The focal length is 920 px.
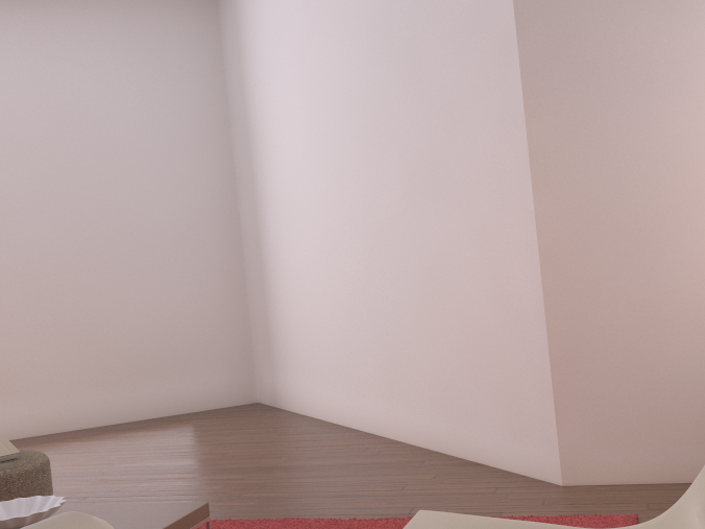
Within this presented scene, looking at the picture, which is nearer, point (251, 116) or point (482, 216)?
point (482, 216)

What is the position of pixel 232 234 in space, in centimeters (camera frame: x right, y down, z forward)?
(-95, -24, 728)

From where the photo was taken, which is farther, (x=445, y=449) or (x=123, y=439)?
(x=123, y=439)

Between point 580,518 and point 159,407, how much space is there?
4.42m

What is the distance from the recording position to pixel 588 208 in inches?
146

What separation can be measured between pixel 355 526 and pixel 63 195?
14.1 ft

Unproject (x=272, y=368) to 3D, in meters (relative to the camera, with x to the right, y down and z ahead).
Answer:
(-0.60, 0.78, 6.91)

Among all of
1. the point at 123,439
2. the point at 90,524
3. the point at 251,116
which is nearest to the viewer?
the point at 90,524

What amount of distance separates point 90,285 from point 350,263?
7.91 ft

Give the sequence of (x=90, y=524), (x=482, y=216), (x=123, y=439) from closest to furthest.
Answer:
(x=90, y=524) → (x=482, y=216) → (x=123, y=439)

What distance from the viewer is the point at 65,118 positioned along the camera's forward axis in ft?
22.5

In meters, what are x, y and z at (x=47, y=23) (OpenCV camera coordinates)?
(-2.25, -1.78, 6.85)

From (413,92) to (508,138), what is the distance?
85 cm

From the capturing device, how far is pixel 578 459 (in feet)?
12.3

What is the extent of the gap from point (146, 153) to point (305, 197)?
1695 millimetres

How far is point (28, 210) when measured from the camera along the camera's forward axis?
22.1 feet

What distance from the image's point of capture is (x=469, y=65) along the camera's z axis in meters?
4.11

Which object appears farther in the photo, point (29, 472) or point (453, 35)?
point (453, 35)

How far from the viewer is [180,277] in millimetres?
7124

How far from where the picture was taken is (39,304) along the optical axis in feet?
22.1

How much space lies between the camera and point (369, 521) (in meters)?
3.49

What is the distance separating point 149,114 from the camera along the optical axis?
7094 millimetres

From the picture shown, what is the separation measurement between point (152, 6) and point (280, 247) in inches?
87.0
